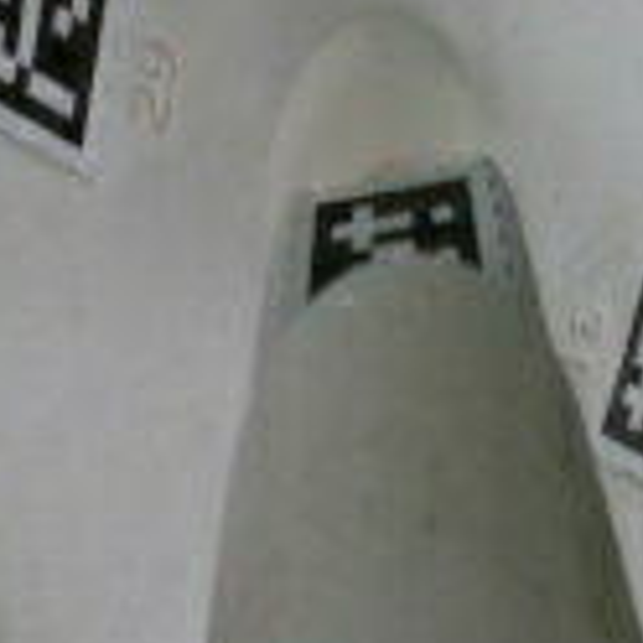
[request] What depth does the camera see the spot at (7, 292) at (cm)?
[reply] The spot at (7, 292) sits about 14.4 centimeters away.
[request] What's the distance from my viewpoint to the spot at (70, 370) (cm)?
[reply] It's roughly 14.7 centimeters from the lens.
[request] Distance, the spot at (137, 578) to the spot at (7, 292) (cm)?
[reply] Close to 3.8 centimeters.
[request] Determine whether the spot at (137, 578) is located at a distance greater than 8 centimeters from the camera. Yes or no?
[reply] yes
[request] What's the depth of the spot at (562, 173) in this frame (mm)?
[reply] It's 147 millimeters away.
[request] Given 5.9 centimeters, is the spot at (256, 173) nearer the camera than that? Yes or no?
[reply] no
